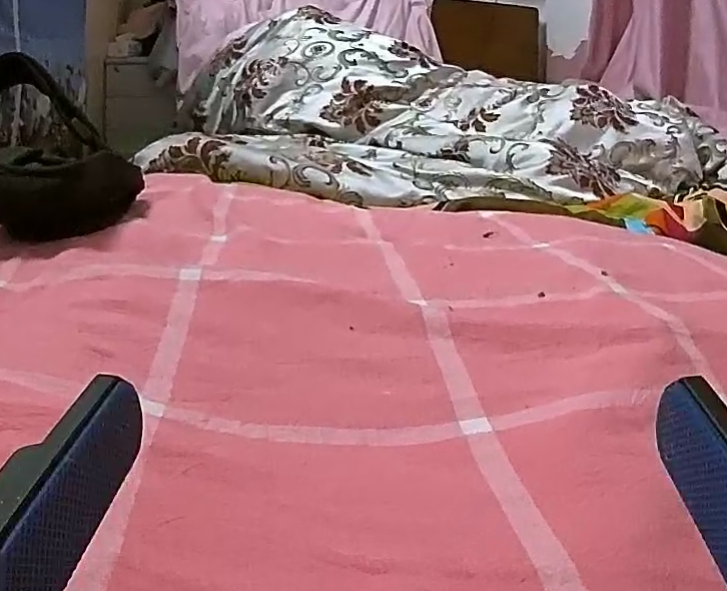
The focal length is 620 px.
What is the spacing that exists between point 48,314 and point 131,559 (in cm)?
14.6

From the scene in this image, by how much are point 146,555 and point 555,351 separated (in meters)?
0.175

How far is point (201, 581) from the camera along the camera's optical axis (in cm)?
13.1

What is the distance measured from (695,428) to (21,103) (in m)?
1.481

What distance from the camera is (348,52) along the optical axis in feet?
4.706

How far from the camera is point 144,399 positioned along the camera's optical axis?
201 millimetres

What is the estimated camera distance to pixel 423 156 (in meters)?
1.185

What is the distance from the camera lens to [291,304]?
0.273 m

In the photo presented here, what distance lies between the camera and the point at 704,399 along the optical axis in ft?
0.320

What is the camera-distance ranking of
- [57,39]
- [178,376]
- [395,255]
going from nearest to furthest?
[178,376]
[395,255]
[57,39]

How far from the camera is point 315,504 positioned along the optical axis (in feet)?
0.539

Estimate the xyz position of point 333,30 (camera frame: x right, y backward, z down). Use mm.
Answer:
(-81, -1478, -676)

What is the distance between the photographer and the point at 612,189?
40.55 inches

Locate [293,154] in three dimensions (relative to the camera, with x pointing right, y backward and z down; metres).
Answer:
(-0.127, -1.087, -0.252)

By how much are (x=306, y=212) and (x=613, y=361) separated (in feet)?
0.896

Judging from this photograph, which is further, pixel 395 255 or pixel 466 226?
pixel 466 226

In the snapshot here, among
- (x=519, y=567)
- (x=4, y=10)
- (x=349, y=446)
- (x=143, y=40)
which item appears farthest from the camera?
(x=143, y=40)

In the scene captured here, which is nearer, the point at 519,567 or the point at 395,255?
the point at 519,567

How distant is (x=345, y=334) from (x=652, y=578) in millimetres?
158

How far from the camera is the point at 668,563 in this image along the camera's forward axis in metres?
0.136

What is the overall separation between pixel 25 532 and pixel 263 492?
0.100 metres

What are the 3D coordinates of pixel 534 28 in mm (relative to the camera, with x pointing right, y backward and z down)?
(826, -2689, -1273)

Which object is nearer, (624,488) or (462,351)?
(624,488)
